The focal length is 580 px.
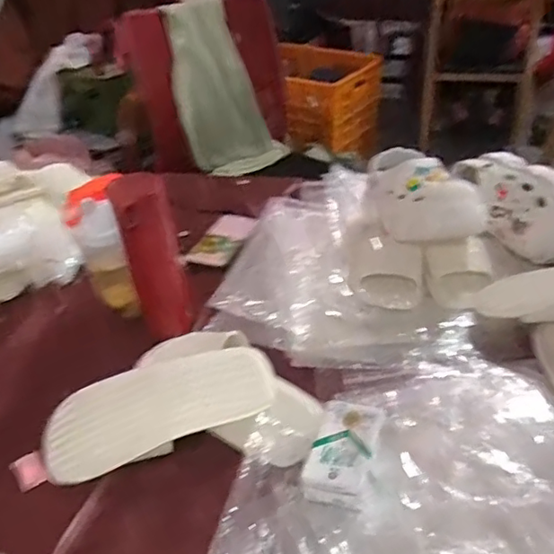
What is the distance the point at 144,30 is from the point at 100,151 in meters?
0.31

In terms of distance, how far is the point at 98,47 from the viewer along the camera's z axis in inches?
67.78

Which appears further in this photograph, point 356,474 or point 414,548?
point 356,474

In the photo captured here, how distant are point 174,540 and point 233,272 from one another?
396mm

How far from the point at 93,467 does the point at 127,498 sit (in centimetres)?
5.2

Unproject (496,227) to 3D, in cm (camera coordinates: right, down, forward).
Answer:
(33.3, -7.2, 87.3)

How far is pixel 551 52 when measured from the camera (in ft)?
7.19

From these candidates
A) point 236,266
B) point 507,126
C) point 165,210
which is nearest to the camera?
point 165,210

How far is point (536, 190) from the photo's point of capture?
82.5 centimetres

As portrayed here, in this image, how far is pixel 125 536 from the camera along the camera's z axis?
0.58m

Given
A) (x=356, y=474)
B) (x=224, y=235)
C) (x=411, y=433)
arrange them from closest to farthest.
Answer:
1. (x=356, y=474)
2. (x=411, y=433)
3. (x=224, y=235)

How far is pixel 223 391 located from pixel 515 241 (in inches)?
19.83

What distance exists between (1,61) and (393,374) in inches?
62.82

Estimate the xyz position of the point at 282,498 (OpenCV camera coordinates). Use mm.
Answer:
(5, 221, 549)

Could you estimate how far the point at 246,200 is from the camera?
3.579ft

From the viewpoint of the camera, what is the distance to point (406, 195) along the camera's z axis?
810mm

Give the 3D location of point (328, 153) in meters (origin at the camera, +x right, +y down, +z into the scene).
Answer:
(0.194, -0.436, 2.195)

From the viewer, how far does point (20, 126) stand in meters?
1.77

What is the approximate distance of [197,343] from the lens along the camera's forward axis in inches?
27.29

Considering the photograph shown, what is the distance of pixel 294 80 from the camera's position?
2.26 m

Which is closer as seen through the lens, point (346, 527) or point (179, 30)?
point (346, 527)

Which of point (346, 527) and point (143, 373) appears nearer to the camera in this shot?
point (346, 527)

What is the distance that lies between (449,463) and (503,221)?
43.9 centimetres
